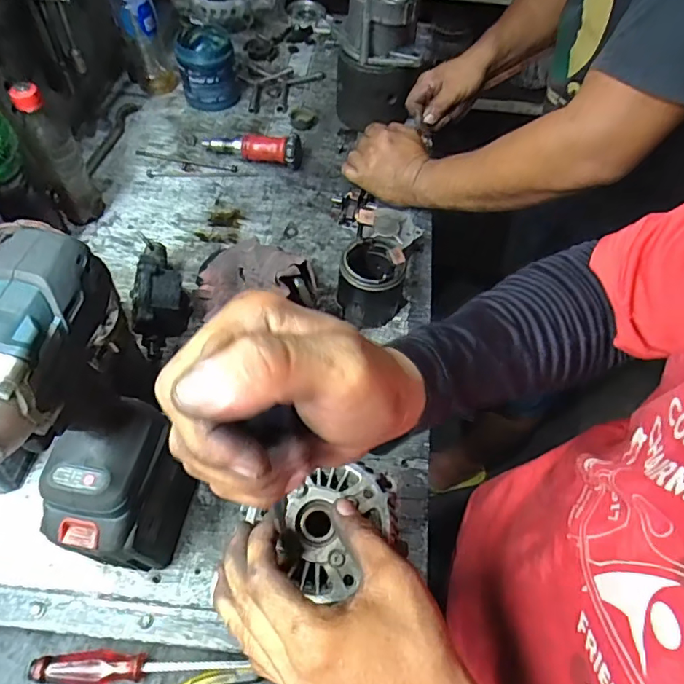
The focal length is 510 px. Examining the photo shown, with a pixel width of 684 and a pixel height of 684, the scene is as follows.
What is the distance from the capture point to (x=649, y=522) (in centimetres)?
28.0

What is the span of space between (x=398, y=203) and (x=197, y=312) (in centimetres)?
33.5

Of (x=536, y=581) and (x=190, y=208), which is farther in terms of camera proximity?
(x=190, y=208)

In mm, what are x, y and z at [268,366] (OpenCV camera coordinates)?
(-24, 8, 166)

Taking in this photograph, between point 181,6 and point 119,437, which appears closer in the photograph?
point 119,437

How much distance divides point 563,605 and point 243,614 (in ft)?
0.674

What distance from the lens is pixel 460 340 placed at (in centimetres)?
27.5

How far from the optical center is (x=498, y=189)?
0.616 meters

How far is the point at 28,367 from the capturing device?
0.825ft

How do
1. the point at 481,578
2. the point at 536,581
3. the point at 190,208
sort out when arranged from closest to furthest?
the point at 536,581 → the point at 481,578 → the point at 190,208

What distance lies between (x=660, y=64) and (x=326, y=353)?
472 millimetres

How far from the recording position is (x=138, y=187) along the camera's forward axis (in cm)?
78.3

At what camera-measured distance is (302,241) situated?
738mm

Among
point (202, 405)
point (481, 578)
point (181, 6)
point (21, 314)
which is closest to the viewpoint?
point (202, 405)

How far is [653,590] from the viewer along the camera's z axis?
264 mm

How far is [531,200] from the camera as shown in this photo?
0.608 meters

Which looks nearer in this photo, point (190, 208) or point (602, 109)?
point (602, 109)

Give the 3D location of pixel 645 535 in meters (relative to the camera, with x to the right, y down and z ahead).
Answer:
(0.166, 0.105, 0.282)

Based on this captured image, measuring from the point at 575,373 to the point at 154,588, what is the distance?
425 mm

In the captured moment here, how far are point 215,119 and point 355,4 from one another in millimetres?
293

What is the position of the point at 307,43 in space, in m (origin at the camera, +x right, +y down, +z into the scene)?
(-0.071, -0.607, 1.025)

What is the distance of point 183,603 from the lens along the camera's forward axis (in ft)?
1.618

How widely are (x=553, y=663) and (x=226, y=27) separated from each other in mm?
1158
